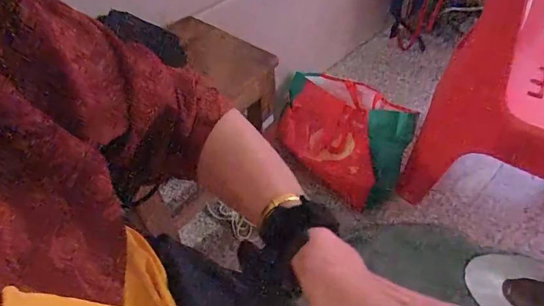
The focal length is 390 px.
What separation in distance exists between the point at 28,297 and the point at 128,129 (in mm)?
131

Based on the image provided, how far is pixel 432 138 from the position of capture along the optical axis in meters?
0.836

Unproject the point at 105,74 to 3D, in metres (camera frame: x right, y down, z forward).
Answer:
(-0.117, -0.055, 0.270)

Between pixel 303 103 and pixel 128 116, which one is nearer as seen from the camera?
pixel 128 116

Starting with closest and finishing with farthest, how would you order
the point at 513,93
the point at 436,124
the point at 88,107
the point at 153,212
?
the point at 88,107 → the point at 153,212 → the point at 436,124 → the point at 513,93

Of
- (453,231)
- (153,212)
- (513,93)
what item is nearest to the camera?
(153,212)

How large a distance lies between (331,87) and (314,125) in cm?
16.7

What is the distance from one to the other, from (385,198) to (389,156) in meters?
0.105

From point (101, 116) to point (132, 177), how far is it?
0.183 feet

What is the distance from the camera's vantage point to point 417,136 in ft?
2.848

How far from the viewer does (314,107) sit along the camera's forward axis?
41.27 inches

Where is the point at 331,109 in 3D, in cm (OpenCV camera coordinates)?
(15.9, -11.8, 103.5)

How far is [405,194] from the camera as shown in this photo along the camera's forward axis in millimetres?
928

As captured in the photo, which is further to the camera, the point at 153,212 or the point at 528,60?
the point at 528,60

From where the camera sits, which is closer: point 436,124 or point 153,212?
point 153,212

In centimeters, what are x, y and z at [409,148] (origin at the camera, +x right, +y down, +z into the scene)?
(31.7, -1.1, 89.3)

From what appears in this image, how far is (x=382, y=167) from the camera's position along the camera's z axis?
95.3 centimetres

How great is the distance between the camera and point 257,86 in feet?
2.203

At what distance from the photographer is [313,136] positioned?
104.2 centimetres

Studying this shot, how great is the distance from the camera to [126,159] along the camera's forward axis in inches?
11.90

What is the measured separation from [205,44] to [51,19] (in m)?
0.437

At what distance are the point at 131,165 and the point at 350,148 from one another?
2.406 feet

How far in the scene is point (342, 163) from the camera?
3.294 feet
